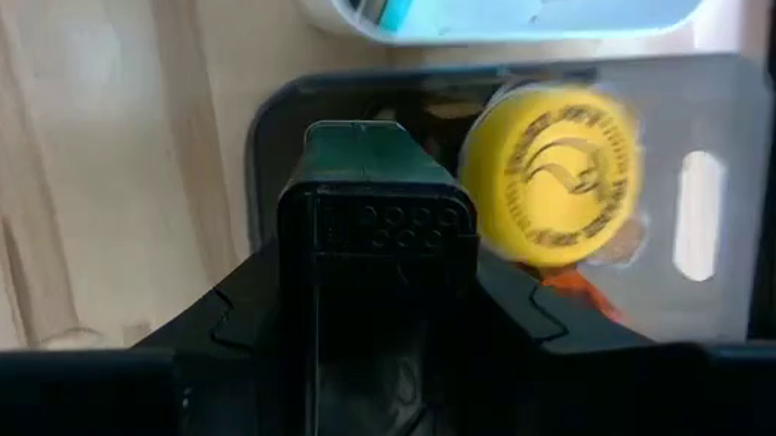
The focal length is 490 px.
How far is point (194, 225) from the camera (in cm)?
21.9
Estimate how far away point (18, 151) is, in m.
0.20
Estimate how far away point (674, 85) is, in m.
0.27
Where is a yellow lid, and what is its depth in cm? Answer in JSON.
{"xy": [549, 174], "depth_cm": 12.9}
